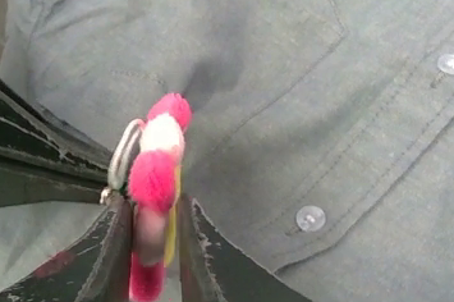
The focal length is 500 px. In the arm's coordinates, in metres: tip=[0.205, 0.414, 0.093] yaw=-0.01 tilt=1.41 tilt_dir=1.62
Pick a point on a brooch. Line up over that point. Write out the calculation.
Brooch: at (156, 172)
Spot straight below the gripper: (156, 206)
Offset right in the picture ≈ 0.005 m
Offset up in the picture ≈ 0.004 m
Picture right, in the arm's axes = (cos(yaw), sin(yaw)) = (cos(-0.01), sin(-0.01)) = (1.000, -0.010)
Picture up, in the arm's axes = (-sin(yaw), cos(yaw)) = (0.010, 1.000)
Move = offset right × picture right + offset up × picture up = 0.005 × (1.000, -0.010) + 0.004 × (0.010, 1.000) = (0.005, 0.004) m
Goal = tip + move = (0.205, 0.414) + (0.005, 0.004) = (0.210, 0.418) m
Distance to move = √(0.005² + 0.004²) = 0.006 m
Lined up to begin with (within 0.02 m)? 0.006 < 0.02, so yes
